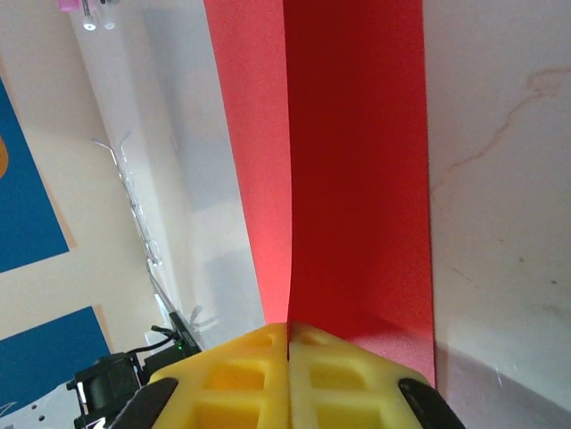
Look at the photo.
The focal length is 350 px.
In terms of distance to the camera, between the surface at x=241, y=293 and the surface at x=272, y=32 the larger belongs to the surface at x=241, y=293.
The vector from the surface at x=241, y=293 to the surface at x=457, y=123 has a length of 7 inches.
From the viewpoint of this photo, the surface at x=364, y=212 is 4 inches away.
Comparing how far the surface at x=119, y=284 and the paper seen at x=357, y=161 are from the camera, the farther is the surface at x=119, y=284.
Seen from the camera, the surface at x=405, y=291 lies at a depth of 4 inches.
